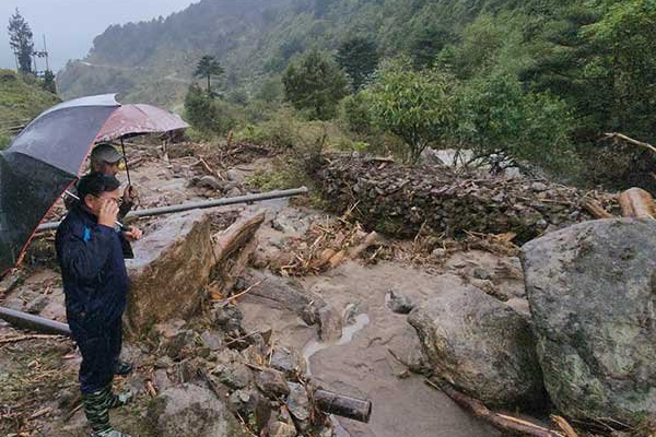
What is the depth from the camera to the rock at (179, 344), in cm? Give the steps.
Edges: (191, 329), (170, 358)
Physical size across the view ~ 29.9 cm
Size in the image = sqrt((191 - 170)**2 + (358 - 329)**2) = 36 px
Focal length ~ 440 px
Distance from the camera = focal length * physical size / size in the image = 440 * 29.9 / 36 = 365.4 cm
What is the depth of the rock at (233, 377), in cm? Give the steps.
Edges: (216, 375), (251, 375)
Physical size across the view ~ 28.1 cm
Size in the image = 251 - 216 = 35 px
Distance from the camera = focal length * physical size / size in the image = 440 * 28.1 / 35 = 353.3 cm
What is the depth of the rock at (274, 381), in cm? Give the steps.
Edges: (260, 370), (285, 396)
Physical size across the view ~ 30.1 cm
Size in the image = sqrt((285 - 260)**2 + (396 - 370)**2) = 36 px
Distance from the camera = focal length * physical size / size in the image = 440 * 30.1 / 36 = 367.9 cm
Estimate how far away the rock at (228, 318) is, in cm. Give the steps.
Edges: (212, 318), (242, 318)
Physical size across the view ~ 32.1 cm
Size in the image = 242 - 212 = 30 px
Distance from the camera = focal length * physical size / size in the image = 440 * 32.1 / 30 = 470.8 cm
